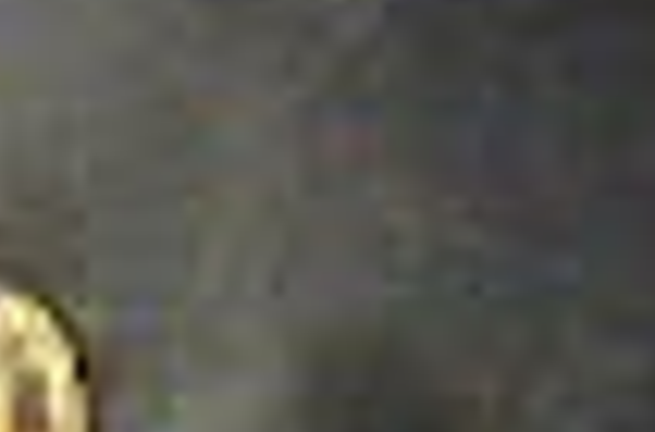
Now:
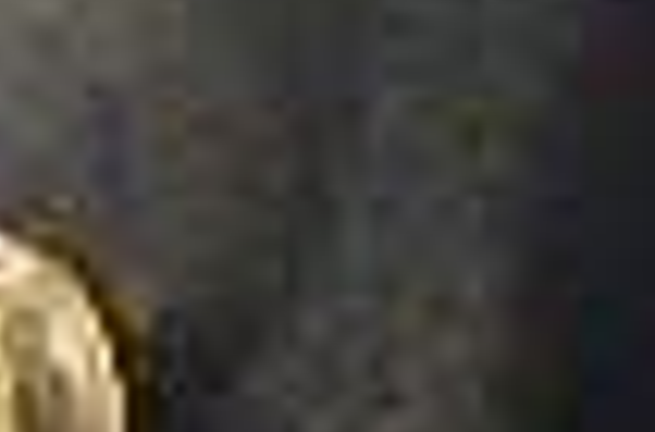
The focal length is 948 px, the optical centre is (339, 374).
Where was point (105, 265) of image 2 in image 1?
[76, 315]
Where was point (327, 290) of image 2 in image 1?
[199, 307]
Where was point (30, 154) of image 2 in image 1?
[18, 243]
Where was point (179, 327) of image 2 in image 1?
[115, 341]
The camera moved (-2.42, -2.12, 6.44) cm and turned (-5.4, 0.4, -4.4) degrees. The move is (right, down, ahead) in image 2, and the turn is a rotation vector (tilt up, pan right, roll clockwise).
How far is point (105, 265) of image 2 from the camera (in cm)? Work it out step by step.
Match in image 1: (76, 315)
Lens distortion: too large to triangulate
Depth ≈ 12.8 cm
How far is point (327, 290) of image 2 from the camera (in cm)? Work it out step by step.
Match in image 1: (199, 307)
Lens distortion: small
Without the rotation = (199, 307) rotated by (5.4, -0.4, 4.4) degrees = (200, 205)
Shift in x = 200 - 327 = -127 px
Pixels from centre = 200 - 339 = -139 px
Depth = (focal length × move right - pixels from centre × move ahead) / shift = (948 × (-2.42) - (-139) × 6.44) / (-127) = (-2294.16 - (-895.16)) / (-127) = -1399 / (-127) = 11.0 cm
